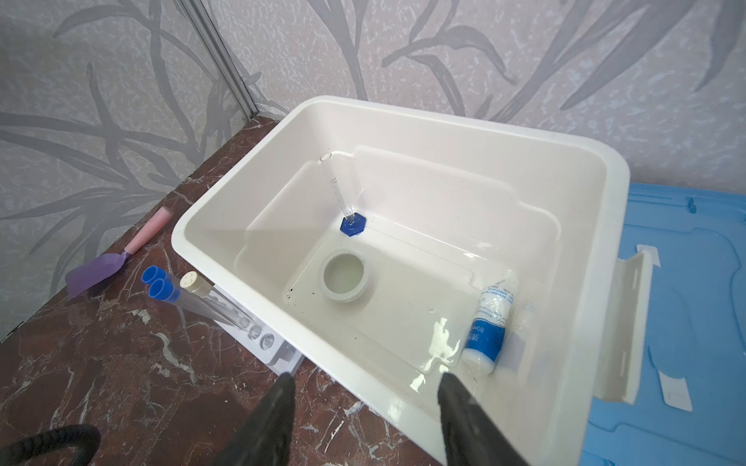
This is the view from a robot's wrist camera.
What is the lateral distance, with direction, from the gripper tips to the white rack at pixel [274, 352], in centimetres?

Left: 9.7 cm

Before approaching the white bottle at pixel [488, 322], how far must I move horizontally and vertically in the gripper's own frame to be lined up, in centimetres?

Right: 13.7 cm, down: 11.7 cm

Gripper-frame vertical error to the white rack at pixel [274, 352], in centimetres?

Down: 15.6 cm

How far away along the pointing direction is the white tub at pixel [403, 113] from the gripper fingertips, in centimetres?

23.7 cm

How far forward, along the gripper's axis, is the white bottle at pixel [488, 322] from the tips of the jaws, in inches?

5.8 in

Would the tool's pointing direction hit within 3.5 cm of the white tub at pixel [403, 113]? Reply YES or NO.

NO

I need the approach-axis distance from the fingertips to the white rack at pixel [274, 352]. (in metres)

0.147 m

